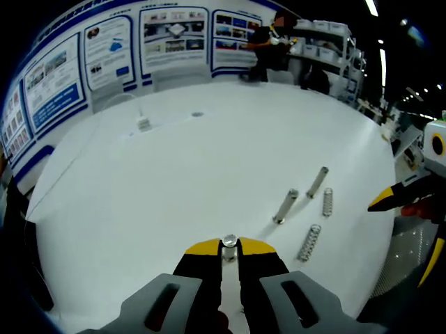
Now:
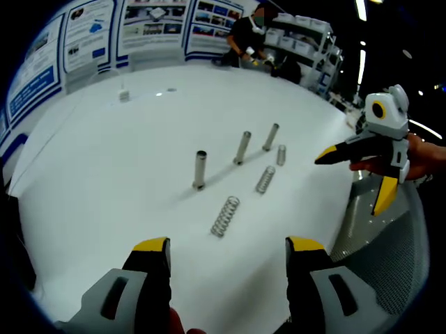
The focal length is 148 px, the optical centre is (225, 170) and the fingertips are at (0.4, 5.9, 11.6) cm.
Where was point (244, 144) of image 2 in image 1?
[289, 203]
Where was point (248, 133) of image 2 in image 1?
[293, 192]
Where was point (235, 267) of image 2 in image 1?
out of view
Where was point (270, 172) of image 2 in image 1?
[315, 232]
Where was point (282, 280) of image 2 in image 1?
out of view
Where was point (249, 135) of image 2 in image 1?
[295, 195]
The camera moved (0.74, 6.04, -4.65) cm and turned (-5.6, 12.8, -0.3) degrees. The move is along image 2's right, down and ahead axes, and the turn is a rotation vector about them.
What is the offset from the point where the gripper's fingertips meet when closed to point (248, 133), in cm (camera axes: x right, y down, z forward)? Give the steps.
Match in image 1: (293, 192)
Lens distortion: small
With the camera's turn undone = (293, 192) rotated by (5.6, -12.8, 0.3) degrees = (256, 177)
Disparity in y = 177 − 133 = 44 px
Pixels from centre = 177 − 170 = 7 px
Depth = (focal length × move down − pixels from centre × move ahead) ÷ disparity = (148 × 6.04 − 7 × (-4.65)) ÷ 44 = (893.92 − (-32.55)) ÷ 44 = 926.47 ÷ 44 = 21.1 cm
Right of the camera = (x − centre x) × depth ÷ focal length = (248 − 225) × 21.1 ÷ 148 = 3.3 cm
Down from the camera = (y − centre y) × depth ÷ focal length = (133 − 170) × 21.1 ÷ 148 = -5.3 cm
From the fingertips = (right, down, depth) − fingertips = (3.3, -5.3, 21.1) − (0.4, 5.9, 11.6) = (2.9, -11.2, 9.5) cm
If I closed now, would that point be between the fingertips? no
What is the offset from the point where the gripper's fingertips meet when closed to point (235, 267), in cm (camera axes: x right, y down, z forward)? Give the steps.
Match in image 1: out of view, so can't triangulate
Depth ≈ 13.3 cm
Right of the camera ≈ 1.1 cm
Down from the camera ≈ 10.4 cm
From the fingertips = (right, down, depth) − fingertips = (1.1, 10.4, 13.3) − (0.4, 5.9, 11.6) = (0.7, 4.5, 1.7) cm
If I closed now, would that point be between the fingertips? no
